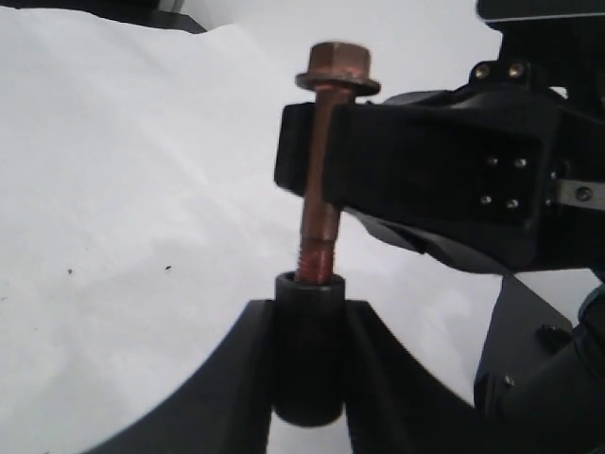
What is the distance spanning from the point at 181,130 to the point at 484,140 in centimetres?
41.4

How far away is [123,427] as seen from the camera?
0.779ft

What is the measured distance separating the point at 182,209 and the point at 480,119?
1.023ft

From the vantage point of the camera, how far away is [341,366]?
0.353 feet

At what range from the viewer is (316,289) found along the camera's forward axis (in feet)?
0.341

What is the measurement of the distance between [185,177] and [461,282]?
1.118 feet

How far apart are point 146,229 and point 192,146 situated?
147mm

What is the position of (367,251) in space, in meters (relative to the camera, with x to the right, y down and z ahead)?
(0.068, 0.047, 0.493)

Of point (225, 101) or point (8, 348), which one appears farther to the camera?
point (225, 101)

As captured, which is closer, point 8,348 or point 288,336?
point 288,336

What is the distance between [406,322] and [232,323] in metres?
0.182

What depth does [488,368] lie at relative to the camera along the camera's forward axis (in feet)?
1.441

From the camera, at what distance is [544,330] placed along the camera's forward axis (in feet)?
1.839

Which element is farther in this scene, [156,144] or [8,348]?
[156,144]

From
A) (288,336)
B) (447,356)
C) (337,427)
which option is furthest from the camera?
(447,356)

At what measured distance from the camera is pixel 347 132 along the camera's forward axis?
0.346ft

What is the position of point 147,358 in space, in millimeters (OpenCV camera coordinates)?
(-90, 88, 272)

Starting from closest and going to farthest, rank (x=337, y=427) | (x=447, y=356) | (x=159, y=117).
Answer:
(x=337, y=427), (x=447, y=356), (x=159, y=117)

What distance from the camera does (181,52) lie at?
2.121 ft

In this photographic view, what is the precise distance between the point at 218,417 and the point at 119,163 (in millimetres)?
362

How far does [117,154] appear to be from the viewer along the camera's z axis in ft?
1.317

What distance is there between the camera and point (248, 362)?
0.085 meters

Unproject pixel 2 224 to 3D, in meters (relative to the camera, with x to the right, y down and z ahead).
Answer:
(-0.185, 0.011, 0.290)
